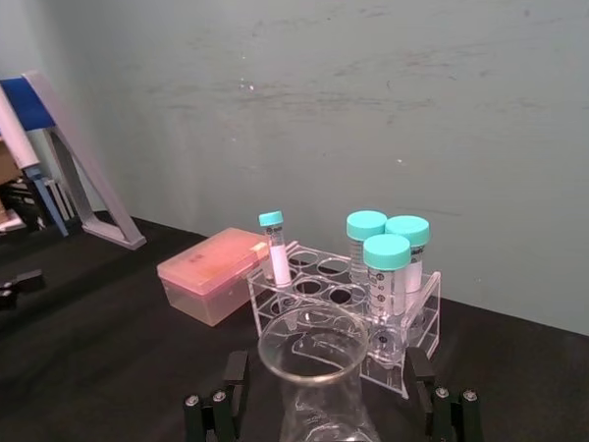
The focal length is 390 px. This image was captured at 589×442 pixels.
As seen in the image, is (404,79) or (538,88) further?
(404,79)

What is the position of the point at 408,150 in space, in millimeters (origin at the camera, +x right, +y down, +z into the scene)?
(197, -121, 665)

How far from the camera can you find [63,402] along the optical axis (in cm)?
34.4

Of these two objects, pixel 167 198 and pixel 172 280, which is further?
pixel 167 198

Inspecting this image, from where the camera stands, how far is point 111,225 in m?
0.69

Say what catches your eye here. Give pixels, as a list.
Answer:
- beaker (312,378)

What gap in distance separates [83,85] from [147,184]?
0.36m

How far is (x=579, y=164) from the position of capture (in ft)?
1.73

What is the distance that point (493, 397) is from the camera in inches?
11.67

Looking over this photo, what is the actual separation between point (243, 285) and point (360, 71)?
0.43 meters

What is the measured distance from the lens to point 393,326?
28.7 centimetres

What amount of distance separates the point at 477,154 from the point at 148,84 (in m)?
0.82

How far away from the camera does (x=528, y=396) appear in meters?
0.29

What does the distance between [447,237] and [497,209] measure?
0.10 m

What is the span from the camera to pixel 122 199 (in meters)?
1.36

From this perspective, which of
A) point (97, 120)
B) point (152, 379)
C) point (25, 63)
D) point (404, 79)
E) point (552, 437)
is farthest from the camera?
point (25, 63)

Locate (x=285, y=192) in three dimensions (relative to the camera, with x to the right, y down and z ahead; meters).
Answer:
(-0.021, -0.065, 0.879)

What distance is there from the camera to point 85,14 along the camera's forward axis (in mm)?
1040
